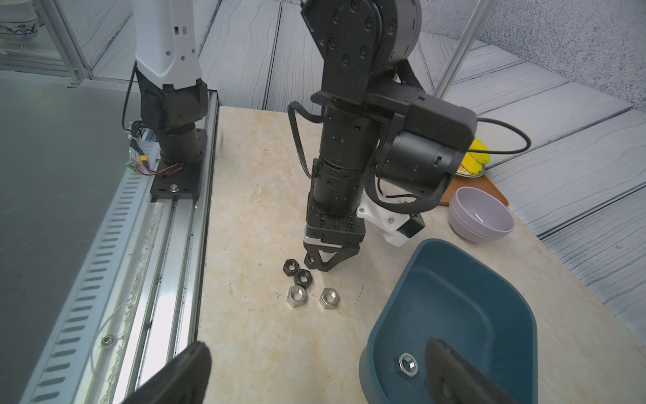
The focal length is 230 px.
Q: To put the shiny silver nut at 407,364 on the opposite side of the black nut at 303,274 in the camera's view, should it be moved left or right?
(a) right
(b) left
A: (b)
Q: With pixel x growing to the right, is the x of the black nut at 303,274 minus the x of the shiny silver nut at 407,364 negative or positive?
(a) negative
(b) positive
A: (a)
